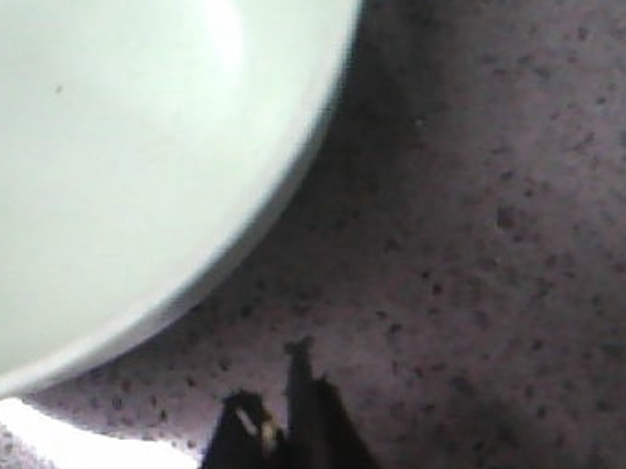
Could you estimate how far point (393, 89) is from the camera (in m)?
0.163

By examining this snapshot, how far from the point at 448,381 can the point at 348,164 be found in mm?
42

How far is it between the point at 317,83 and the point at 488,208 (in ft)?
0.191

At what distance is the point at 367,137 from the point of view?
0.162m

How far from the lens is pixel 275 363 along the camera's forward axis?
6.07 inches

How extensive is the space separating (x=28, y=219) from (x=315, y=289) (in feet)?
0.181

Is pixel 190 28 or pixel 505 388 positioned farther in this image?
pixel 190 28

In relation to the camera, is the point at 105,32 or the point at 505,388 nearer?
the point at 505,388

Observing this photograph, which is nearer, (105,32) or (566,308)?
(566,308)

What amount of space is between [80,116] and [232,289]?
4.6cm

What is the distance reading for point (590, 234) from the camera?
5.93 inches

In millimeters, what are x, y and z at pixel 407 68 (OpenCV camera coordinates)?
(17, -30, 163)

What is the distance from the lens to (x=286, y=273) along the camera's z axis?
15.8 centimetres

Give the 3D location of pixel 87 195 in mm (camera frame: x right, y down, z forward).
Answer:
(-42, -7, 165)

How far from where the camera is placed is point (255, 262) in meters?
0.159

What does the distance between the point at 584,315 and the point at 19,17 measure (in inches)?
4.74

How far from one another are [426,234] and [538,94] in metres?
0.031

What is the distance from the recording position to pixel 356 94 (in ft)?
0.538

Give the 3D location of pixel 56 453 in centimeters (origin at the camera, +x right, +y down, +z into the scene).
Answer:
(-4.5, 3.8, 15.7)

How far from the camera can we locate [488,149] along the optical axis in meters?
0.157

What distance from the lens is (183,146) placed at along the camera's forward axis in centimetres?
16.4
